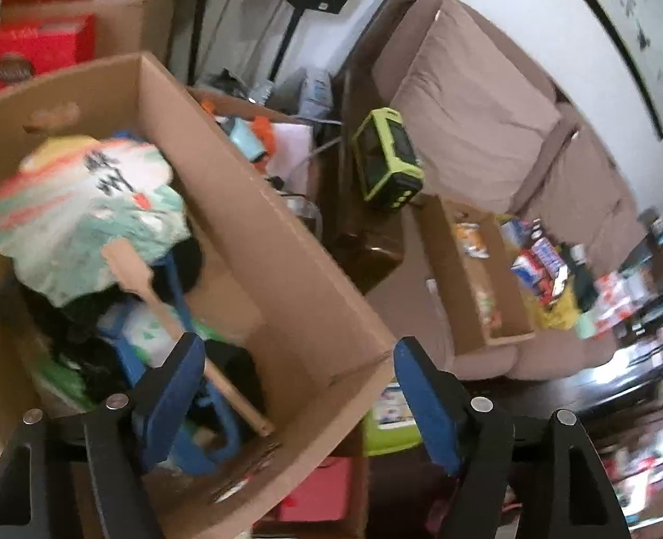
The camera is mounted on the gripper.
What's the distance to the spot at (x=456, y=128) from the camera position? Report lengths in millimeters. No need to be exact.
Estimated at 672 millimeters.
What's the distance to the spot at (x=503, y=69) from the camera position? Report lengths in millimeters. No need to be exact.
Estimated at 617 millimeters.
What's the distance to the spot at (x=338, y=124) from the camera position? Report lengths in millimeters. No need to be exact.
Estimated at 697 millimeters.
What's the distance to the spot at (x=535, y=394) from the camera position? Report lengths in millimeters. No need to be exact.
Estimated at 1342 millimeters.
What's the distance to the spot at (x=328, y=77) from the camera position? Report lengths in millimeters. No need to be exact.
Estimated at 842 millimeters.
What's the distance to the spot at (x=235, y=490) from the camera position? Report lengths in millimeters. No need to be exact.
Estimated at 148 millimeters.
